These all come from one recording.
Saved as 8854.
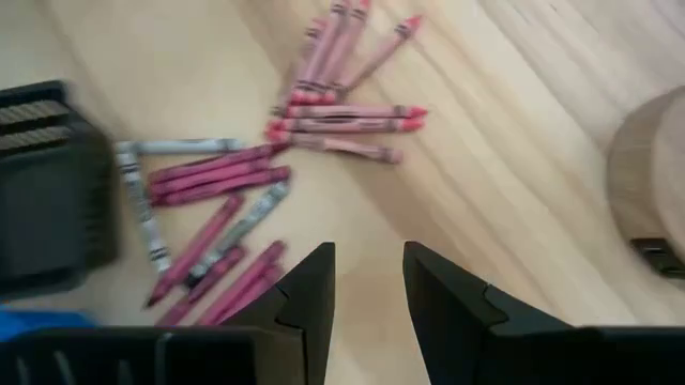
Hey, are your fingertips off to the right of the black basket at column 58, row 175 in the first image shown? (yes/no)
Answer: yes
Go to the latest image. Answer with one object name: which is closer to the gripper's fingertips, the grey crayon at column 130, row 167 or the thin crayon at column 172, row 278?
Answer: the thin crayon
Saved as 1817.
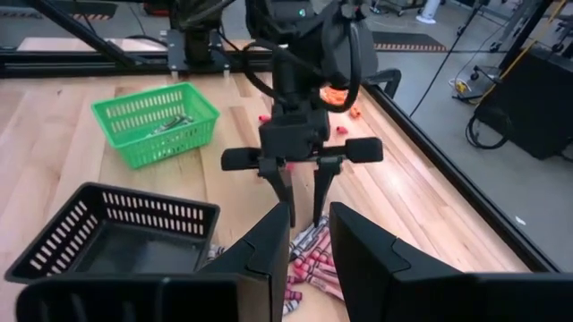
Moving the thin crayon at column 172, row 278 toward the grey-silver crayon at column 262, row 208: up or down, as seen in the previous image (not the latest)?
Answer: up
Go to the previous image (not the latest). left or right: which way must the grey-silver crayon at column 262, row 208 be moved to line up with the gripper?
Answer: right
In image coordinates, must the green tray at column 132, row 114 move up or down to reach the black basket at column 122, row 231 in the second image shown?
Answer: down
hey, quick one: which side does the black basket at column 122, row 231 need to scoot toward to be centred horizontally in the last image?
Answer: right
